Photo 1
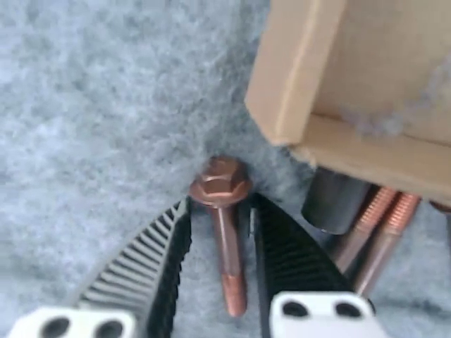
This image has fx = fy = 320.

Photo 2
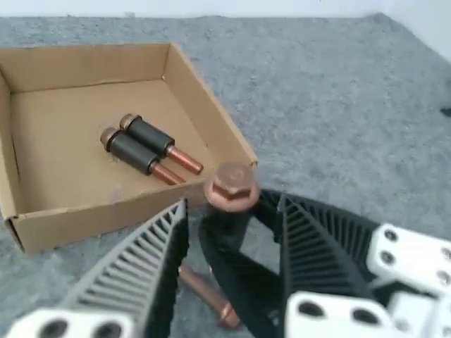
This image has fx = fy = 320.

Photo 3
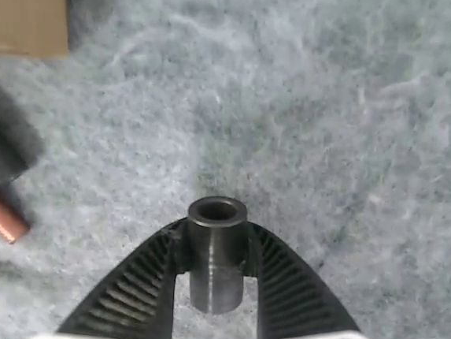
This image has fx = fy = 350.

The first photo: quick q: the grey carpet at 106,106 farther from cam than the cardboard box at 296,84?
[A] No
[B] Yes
B
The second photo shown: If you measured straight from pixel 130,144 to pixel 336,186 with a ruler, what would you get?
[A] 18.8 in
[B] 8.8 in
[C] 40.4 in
B
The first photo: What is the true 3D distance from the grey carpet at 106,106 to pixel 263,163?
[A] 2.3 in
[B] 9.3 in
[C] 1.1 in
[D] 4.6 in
A
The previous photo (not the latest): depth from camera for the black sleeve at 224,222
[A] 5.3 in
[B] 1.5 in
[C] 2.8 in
A
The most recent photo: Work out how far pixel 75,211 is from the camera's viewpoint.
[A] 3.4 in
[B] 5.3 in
B
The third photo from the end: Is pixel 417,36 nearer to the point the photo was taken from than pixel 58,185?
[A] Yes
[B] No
A
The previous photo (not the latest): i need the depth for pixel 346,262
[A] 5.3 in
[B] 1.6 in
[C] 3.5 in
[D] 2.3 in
C
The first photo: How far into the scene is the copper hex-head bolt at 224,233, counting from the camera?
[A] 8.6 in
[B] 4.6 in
B
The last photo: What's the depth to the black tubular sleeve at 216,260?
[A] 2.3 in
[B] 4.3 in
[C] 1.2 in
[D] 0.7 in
B
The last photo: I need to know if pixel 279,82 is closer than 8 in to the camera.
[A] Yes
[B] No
A
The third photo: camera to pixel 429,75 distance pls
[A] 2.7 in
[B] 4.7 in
B
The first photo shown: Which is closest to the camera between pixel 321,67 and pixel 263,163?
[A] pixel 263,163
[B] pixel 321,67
B
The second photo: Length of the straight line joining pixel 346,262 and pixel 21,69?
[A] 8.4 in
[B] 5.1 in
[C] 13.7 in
C
